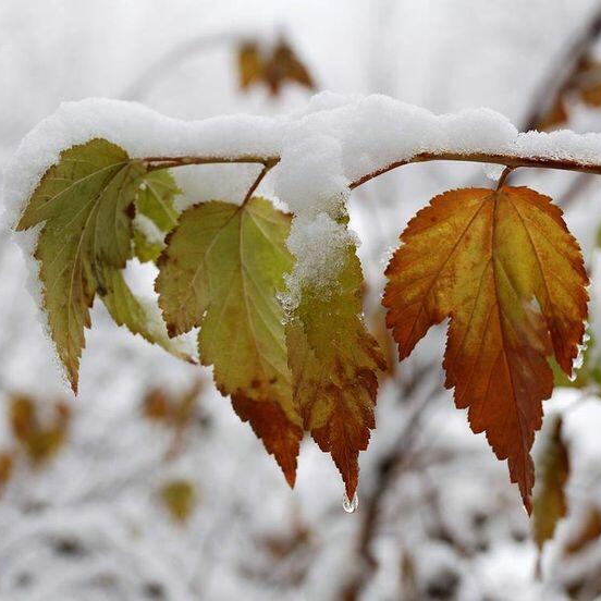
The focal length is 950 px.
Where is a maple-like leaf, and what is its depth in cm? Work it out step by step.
Location: (493, 307)
Endpoints: (469, 189), (530, 510)
Apparent size = √((530 − 469)² + (510 − 189)²) = 327 px
Real size ≈ 7.3 cm
Distance from the camera = focal length × real size ÷ apparent size = 950 × 7.3 ÷ 327 = 21.2 cm
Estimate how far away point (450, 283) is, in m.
0.213
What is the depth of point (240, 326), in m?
0.227
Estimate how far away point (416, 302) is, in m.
0.211
